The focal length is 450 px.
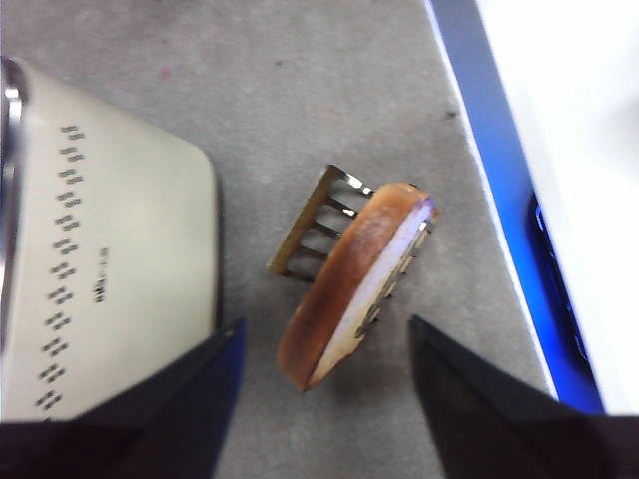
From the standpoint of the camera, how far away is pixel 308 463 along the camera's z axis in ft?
1.07

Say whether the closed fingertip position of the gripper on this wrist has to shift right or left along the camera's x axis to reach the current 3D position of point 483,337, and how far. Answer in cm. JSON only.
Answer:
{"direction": "right", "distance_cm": 9.9}

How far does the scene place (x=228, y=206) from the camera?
39.5cm

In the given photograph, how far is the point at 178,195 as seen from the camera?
33.5 cm

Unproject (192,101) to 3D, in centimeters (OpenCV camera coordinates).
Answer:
(-12.8, -13.2, 43.3)

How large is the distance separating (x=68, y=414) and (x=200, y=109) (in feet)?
0.93

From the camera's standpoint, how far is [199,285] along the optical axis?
13.55 inches

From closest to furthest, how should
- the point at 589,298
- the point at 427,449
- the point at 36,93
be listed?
the point at 36,93 → the point at 589,298 → the point at 427,449

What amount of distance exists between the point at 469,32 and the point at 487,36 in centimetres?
1.4

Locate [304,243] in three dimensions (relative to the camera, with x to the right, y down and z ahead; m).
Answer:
(-0.018, 0.003, 0.355)

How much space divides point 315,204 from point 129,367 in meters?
0.16

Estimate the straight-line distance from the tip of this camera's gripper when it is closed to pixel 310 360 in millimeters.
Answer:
70

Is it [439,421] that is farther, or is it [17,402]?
[17,402]

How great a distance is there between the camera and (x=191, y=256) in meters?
0.34

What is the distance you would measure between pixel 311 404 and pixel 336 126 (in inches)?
8.42

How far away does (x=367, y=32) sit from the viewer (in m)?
0.36

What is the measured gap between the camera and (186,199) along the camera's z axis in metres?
0.34

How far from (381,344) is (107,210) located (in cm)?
19.9

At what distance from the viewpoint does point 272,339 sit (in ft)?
1.17

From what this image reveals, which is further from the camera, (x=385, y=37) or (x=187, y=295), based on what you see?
(x=385, y=37)

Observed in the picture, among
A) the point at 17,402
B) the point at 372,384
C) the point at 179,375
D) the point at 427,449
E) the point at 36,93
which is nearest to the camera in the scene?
the point at 179,375

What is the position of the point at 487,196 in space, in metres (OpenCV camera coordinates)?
(0.107, -0.029, 0.303)

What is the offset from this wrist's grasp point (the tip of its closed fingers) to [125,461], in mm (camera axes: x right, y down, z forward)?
(-32, 4, -53)

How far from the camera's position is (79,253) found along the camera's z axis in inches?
10.11

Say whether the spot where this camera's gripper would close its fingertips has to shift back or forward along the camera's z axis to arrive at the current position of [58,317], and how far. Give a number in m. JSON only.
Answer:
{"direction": "forward", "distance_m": 0.119}

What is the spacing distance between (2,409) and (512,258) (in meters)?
0.29

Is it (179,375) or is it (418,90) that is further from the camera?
(418,90)
